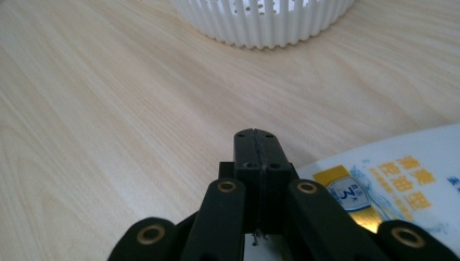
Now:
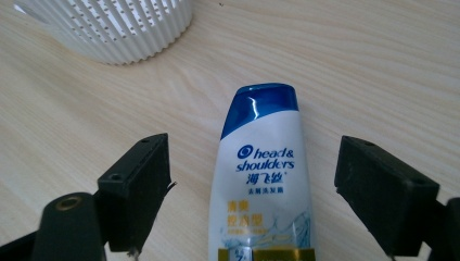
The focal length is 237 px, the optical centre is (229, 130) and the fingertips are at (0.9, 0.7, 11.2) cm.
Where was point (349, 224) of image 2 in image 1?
out of view
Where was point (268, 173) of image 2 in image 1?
out of view
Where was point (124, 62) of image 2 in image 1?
[264, 46]
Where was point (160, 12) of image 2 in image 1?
out of view
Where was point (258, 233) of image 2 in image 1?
out of view
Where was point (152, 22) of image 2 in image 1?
out of view
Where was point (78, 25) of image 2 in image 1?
out of view
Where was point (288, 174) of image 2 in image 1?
out of view
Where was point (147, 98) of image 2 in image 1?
[297, 95]
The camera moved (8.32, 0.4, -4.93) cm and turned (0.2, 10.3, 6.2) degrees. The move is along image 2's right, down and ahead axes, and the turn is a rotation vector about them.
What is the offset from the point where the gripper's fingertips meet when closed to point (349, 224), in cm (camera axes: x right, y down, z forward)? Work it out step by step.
Match in image 1: out of view, so can't triangulate
Depth by eye ≈ 15.1 cm
Right of the camera = (x - centre x) × depth / focal length = (349 - 229) × 15.1 / 237 = 7.6 cm
Down from the camera = (y - centre y) × depth / focal length = (224 - 130) × 15.1 / 237 = 6.0 cm
From the fingertips = (right, down, depth) - fingertips = (7.6, 6.0, 15.1) - (0.9, 0.7, 11.2) = (6.7, 5.3, 3.9) cm
Between the fingers? no
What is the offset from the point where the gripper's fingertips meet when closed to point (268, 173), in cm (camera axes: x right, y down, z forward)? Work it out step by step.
Match in image 1: out of view, so can't triangulate
Depth by eye ≈ 13.0 cm
Right of the camera = (x - centre x) × depth / focal length = (268 - 229) × 13.0 / 237 = 2.1 cm
Down from the camera = (y - centre y) × depth / focal length = (173 - 130) × 13.0 / 237 = 2.4 cm
From the fingertips = (right, down, depth) - fingertips = (2.1, 2.4, 13.0) - (0.9, 0.7, 11.2) = (1.2, 1.7, 1.8) cm
Between the fingers? no
